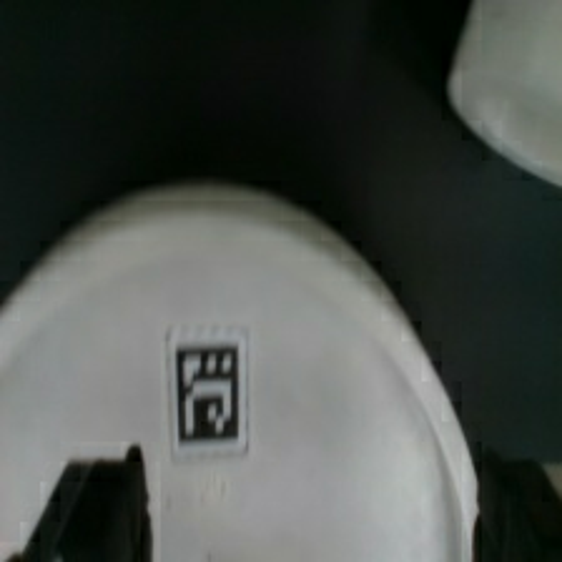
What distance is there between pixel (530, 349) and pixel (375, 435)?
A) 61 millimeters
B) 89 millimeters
A
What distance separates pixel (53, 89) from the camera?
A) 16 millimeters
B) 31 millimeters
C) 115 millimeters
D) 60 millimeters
C
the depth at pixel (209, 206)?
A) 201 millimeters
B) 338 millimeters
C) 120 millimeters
C
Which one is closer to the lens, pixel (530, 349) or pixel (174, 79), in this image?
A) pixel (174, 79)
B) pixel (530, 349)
A
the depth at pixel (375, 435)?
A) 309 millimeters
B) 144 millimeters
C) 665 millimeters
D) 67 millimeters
B
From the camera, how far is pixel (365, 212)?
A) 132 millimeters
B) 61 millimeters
A
